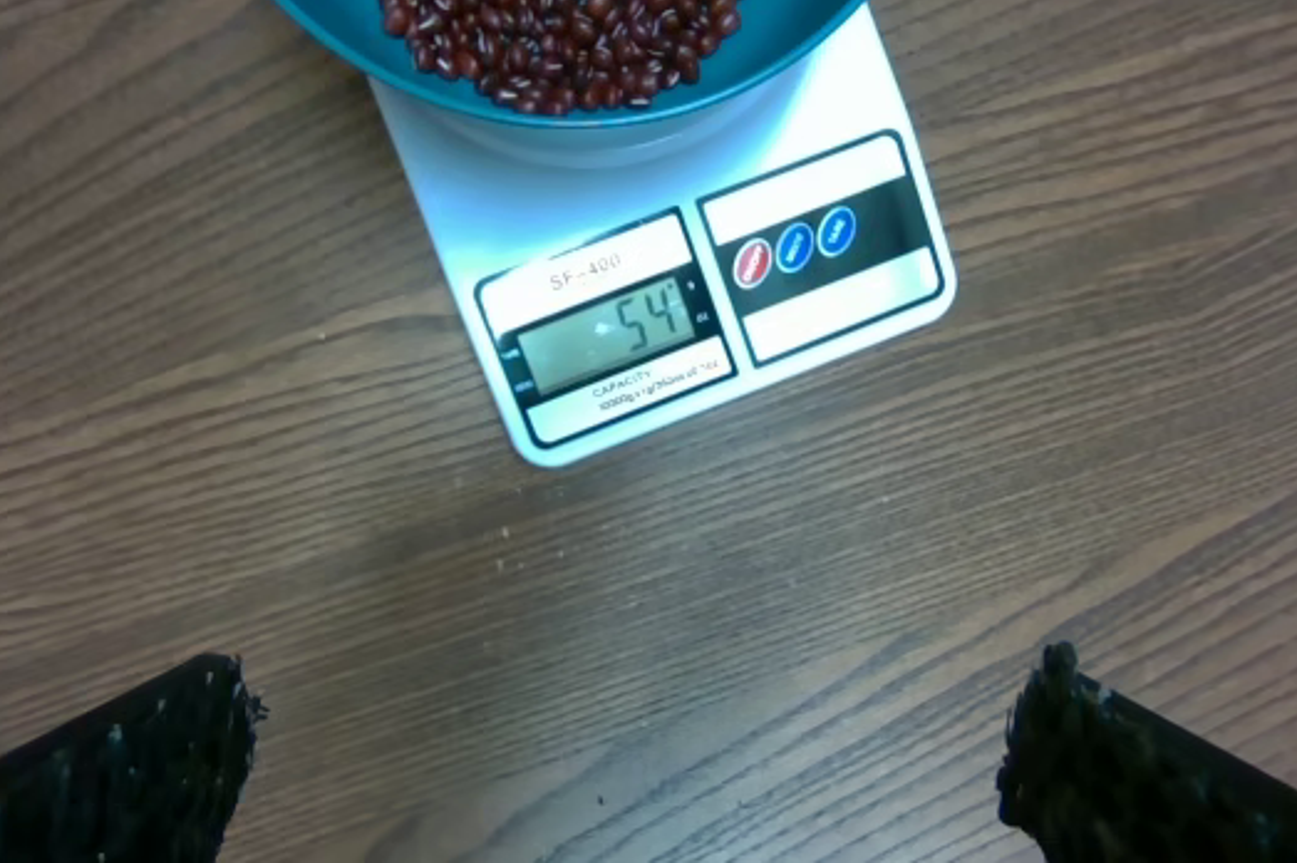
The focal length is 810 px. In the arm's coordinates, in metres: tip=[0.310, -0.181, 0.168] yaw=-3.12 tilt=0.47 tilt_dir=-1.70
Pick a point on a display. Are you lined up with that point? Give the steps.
Display: at (613, 340)
Where the gripper would land: (604, 526)
Gap right in the image ≈ 0.002 m
Gap up in the image ≈ 0.060 m
Image right, in the arm's axes = (cos(yaw), sin(yaw)) = (cos(-3.12), sin(-3.12)) = (-1.000, -0.022)
Image up, in the arm's axes = (-sin(yaw), cos(yaw)) = (0.022, -1.000)
Move = gap right * image right + gap up * image up = 0.002 * (-1.000, -0.022) + 0.060 * (0.022, -1.000) = (-0.001, -0.060) m
Target = tip + move = (0.310, -0.181) + (-0.001, -0.060) = (0.309, -0.241) m
Length of the move = sqrt((-0.001)^2 + (-0.060)^2) = 0.060 m
Lined up (within 0.02 m)? 0.060 >= 0.02, so no
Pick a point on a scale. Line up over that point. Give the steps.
Scale: at (841, 306)
Where the gripper would land: (604, 526)
Gap right in the image ≈ 0.075 m
Gap up in the image ≈ 0.072 m
Image right, in the arm's axes = (cos(yaw), sin(yaw)) = (cos(-3.12), sin(-3.12)) = (-1.000, -0.022)
Image up, in the arm's axes = (-sin(yaw), cos(yaw)) = (0.022, -1.000)
Move = gap right * image right + gap up * image up = 0.075 * (-1.000, -0.022) + 0.072 * (0.022, -1.000) = (-0.073, -0.074) m
Target = tip + move = (0.310, -0.181) + (-0.073, -0.074) = (0.237, -0.255) m
Length of the move = sqrt((-0.073)^2 + (-0.074)^2) = 0.104 m
Lined up to begin with (within 0.02 m)? 0.104 >= 0.02, so no
